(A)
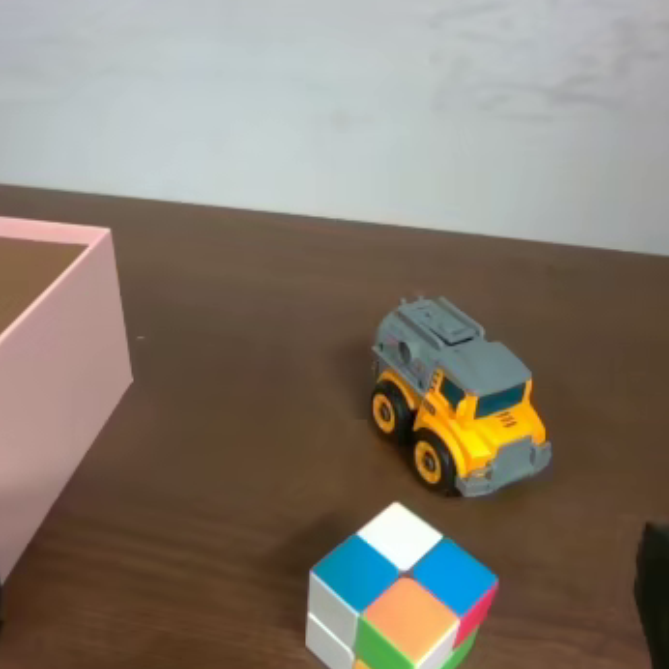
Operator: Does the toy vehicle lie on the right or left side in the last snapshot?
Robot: right
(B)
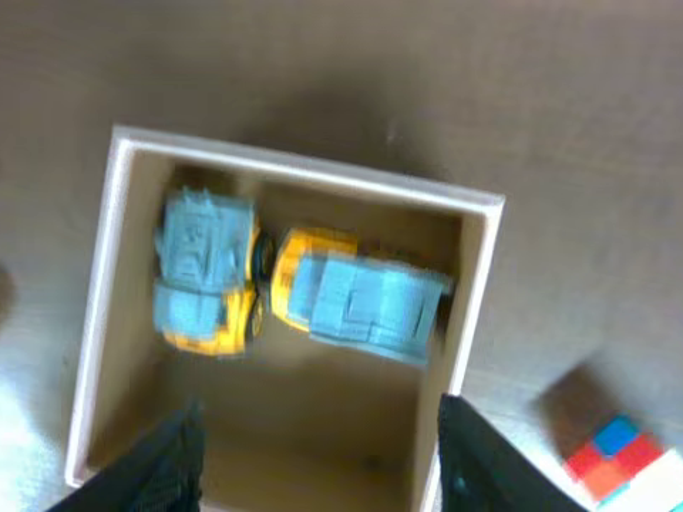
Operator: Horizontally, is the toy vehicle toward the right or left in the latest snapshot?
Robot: left
